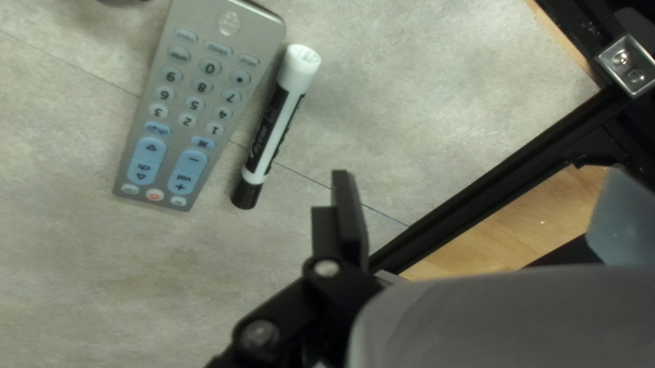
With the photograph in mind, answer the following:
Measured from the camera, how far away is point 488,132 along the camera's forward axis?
0.940 ft

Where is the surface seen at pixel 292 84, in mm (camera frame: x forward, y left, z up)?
(222, 18, 51)

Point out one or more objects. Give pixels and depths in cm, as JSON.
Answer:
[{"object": "flat grey remote", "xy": [200, 93], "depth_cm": 21.0}, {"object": "marker", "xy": [275, 125], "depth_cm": 24.2}]

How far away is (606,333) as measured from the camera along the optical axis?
2.80 inches

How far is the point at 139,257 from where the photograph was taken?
349mm

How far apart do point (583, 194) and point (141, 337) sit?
0.433m

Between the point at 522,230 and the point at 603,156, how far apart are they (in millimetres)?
132

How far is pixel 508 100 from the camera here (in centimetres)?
26.8

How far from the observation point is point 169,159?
0.804ft

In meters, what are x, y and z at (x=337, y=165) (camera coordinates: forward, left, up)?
(0.294, -0.006, 0.012)

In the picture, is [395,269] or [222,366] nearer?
[222,366]

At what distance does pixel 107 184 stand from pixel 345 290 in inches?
9.41

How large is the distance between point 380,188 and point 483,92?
97mm

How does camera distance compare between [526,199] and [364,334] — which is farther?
[526,199]

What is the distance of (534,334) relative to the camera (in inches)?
2.81

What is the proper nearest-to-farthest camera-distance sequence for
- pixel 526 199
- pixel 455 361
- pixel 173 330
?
pixel 455 361, pixel 526 199, pixel 173 330

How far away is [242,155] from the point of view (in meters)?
0.278

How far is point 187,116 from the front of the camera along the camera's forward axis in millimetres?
221
